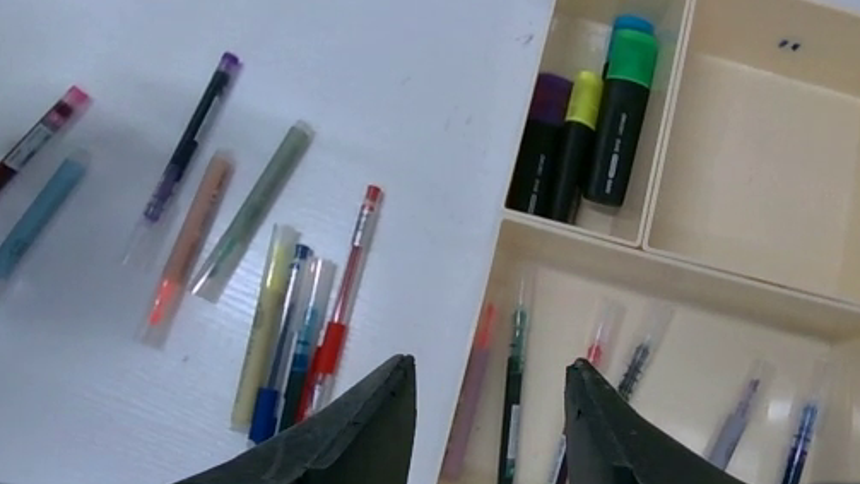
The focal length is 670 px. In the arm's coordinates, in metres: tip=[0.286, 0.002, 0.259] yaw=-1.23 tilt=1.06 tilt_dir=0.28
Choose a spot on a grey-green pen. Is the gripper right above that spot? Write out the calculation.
Grey-green pen: pixel (231, 247)
Going straight down, the gripper lands at: (462, 397)
Offset right in the picture ≈ -0.134 m
Offset up in the picture ≈ 0.085 m
Picture right, in the arm's axes = (cos(yaw), sin(yaw)) = (cos(-1.23), sin(-1.23)) = (0.334, -0.942)
Picture up, in the arm's axes = (-sin(yaw), cos(yaw)) = (0.942, 0.334)
Move = offset right · picture right + offset up · picture up = -0.134 · (0.334, -0.942) + 0.085 · (0.942, 0.334) = (0.035, 0.155) m
New position = tip + move = (0.286, 0.002) + (0.035, 0.155) = (0.321, 0.157) m
Length of the move = √(0.035² + 0.155²) = 0.159 m
Lined up (within 0.02 m)? 0.159 ≥ 0.02, so no
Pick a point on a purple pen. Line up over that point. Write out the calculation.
Purple pen: pixel (228, 69)
Going straight down, the gripper lands at: (462, 397)
Offset right in the picture ≈ -0.145 m
Offset up in the picture ≈ 0.195 m
Picture right, in the arm's axes = (cos(yaw), sin(yaw)) = (cos(-1.23), sin(-1.23)) = (0.334, -0.942)
Picture up, in the arm's axes = (-sin(yaw), cos(yaw)) = (0.942, 0.334)
Move = offset right · picture right + offset up · picture up = -0.145 · (0.334, -0.942) + 0.195 · (0.942, 0.334) = (0.135, 0.202) m
New position = tip + move = (0.286, 0.002) + (0.135, 0.202) = (0.421, 0.204) m
Length of the move = √(0.135² + 0.202²) = 0.243 m
Lined up already (within 0.02 m)? 0.243 ≥ 0.02, so no
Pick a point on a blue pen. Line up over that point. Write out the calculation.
Blue pen: pixel (64, 180)
Going straight down, the gripper lands at: (462, 397)
Offset right in the picture ≈ -0.230 m
Offset up in the picture ≈ 0.121 m
Picture right, in the arm's axes = (cos(yaw), sin(yaw)) = (cos(-1.23), sin(-1.23)) = (0.334, -0.942)
Picture up, in the arm's axes = (-sin(yaw), cos(yaw)) = (0.942, 0.334)
Move = offset right · picture right + offset up · picture up = -0.230 · (0.334, -0.942) + 0.121 · (0.942, 0.334) = (0.037, 0.257) m
New position = tip + move = (0.286, 0.002) + (0.037, 0.257) = (0.323, 0.259) m
Length of the move = √(0.037² + 0.257²) = 0.260 m
Lined up already (within 0.02 m)? 0.260 ≥ 0.02, so no
